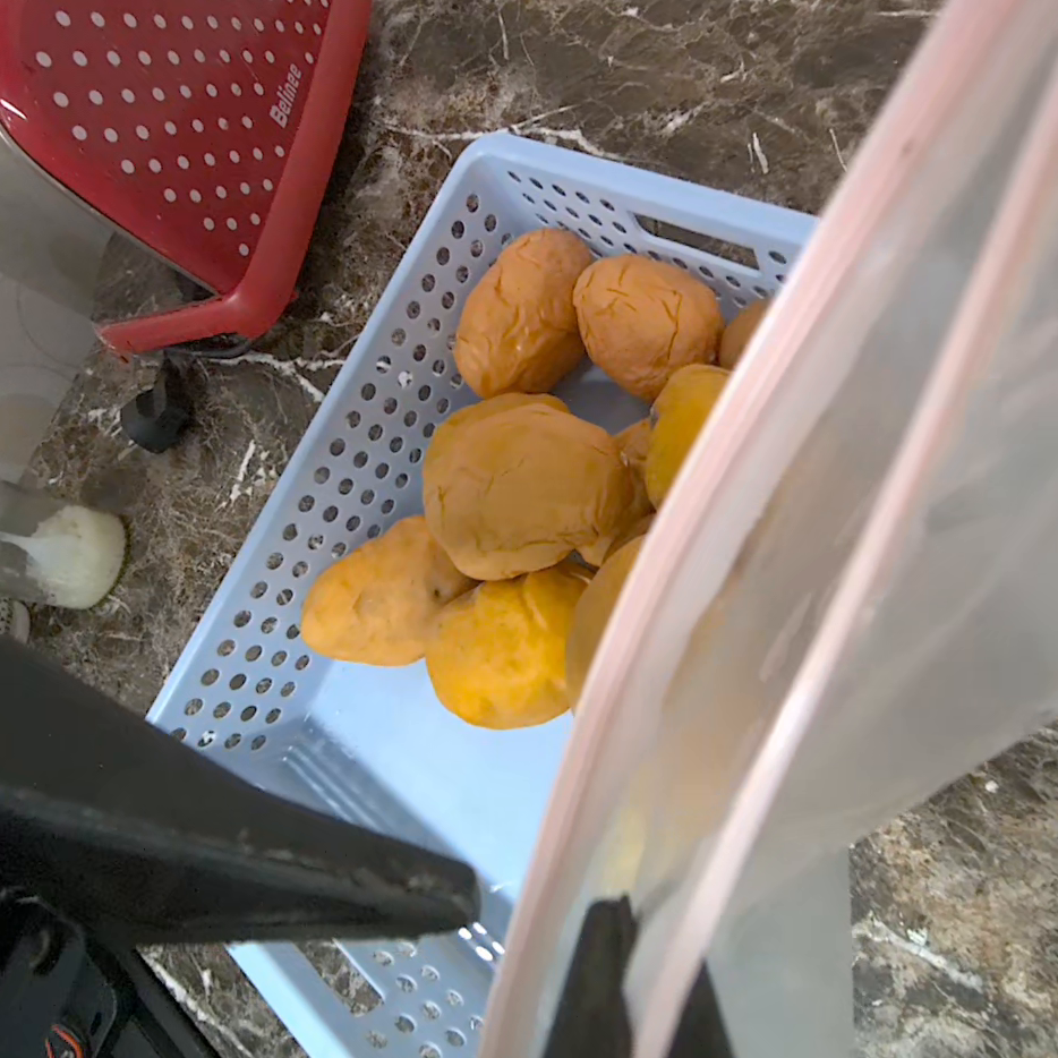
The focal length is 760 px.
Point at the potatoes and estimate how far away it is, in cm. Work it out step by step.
Location: (523, 487)
Edge pixels: (424, 502), (629, 465)
Size in pixels = √((629 − 424)² + (502 − 465)²) = 208 px
Actual size ≈ 8.3 cm
Depth = focal length × actual size ÷ size in pixels = 760 × 8.3 ÷ 208 = 30.3 cm
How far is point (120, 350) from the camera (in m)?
0.531
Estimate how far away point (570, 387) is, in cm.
40.5
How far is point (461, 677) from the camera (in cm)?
32.3
